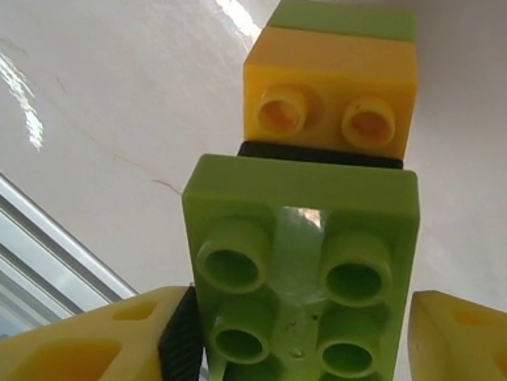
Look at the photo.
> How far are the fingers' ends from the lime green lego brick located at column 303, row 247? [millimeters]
Roughly 23 mm
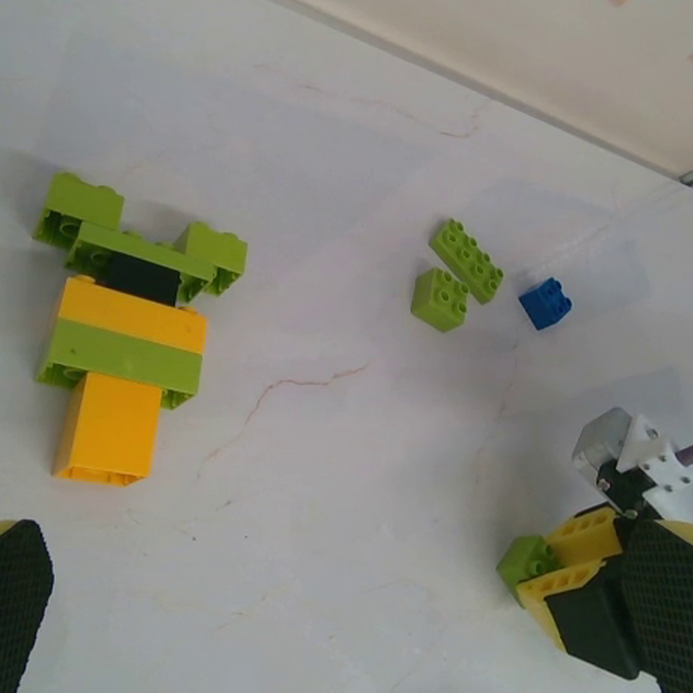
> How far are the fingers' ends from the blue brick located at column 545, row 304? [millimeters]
Roughly 413 mm
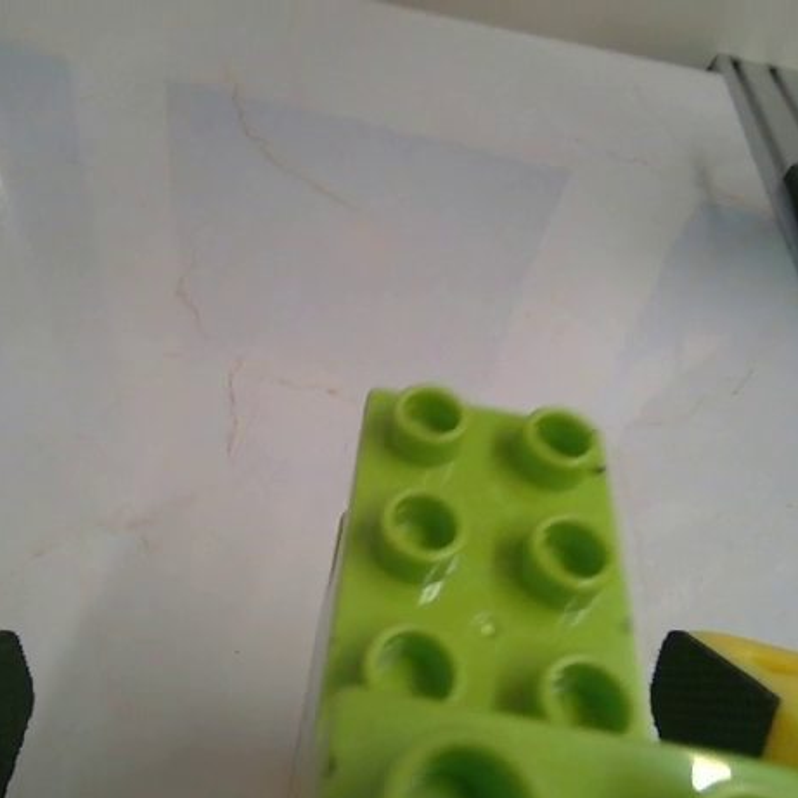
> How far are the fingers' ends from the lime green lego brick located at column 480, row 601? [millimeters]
Roughly 29 mm
